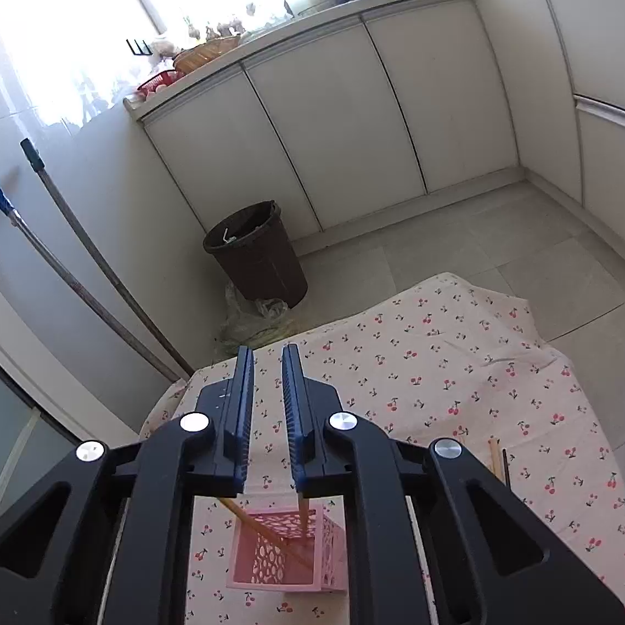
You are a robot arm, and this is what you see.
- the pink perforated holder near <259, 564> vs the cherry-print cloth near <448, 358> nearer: The pink perforated holder.
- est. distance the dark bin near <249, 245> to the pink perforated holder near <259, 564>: 79 cm.
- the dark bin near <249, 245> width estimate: 21 cm.
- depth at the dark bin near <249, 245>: 93 cm.
